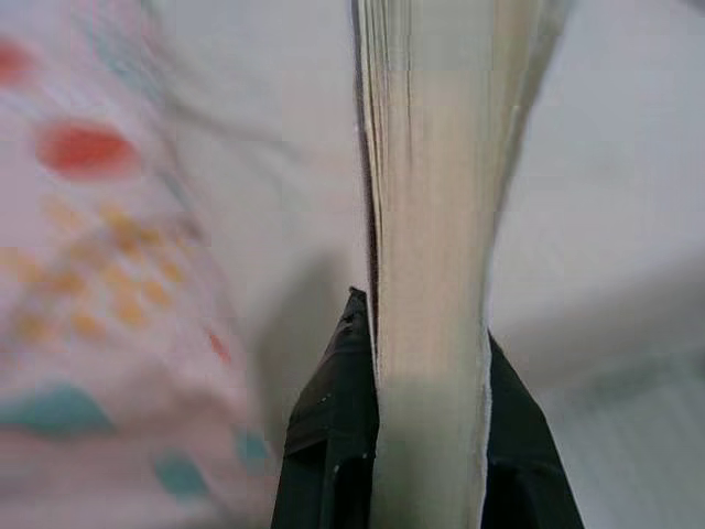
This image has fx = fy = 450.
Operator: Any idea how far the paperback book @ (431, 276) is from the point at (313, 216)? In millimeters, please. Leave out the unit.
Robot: 350
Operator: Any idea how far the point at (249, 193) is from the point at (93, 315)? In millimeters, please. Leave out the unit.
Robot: 233
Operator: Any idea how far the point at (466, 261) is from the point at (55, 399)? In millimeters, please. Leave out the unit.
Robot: 229
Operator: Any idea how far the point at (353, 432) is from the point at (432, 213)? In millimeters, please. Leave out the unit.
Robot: 37
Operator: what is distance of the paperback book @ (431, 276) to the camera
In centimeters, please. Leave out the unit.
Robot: 7.4
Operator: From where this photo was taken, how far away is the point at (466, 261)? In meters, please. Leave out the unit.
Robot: 0.074
